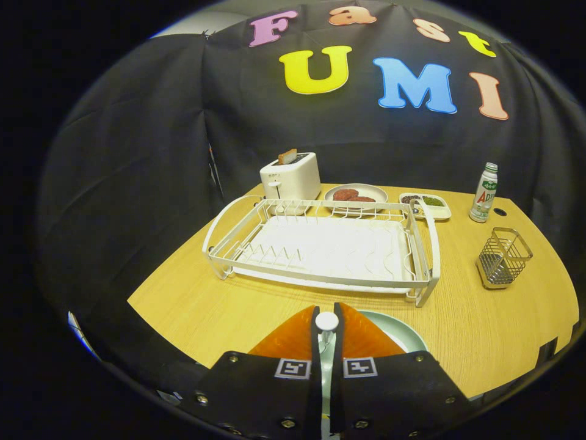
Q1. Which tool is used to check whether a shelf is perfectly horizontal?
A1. A spirit level is used to check that.

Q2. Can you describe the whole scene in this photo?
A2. A gripper with orange fingers reaches over a light wooden table holding a white dish rack, a toaster, plates, a bottle and a small wire basket. Dark fabric hangs behind the table, with colourful letters fixed to it.

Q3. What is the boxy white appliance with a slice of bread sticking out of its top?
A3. It is a toaster.

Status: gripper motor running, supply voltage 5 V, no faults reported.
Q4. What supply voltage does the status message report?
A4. The reported supply voltage is 5 V.

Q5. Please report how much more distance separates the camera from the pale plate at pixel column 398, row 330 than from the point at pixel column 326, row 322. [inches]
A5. 3.7 inches

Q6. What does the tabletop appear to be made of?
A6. It appears to be made of light-coloured wood.

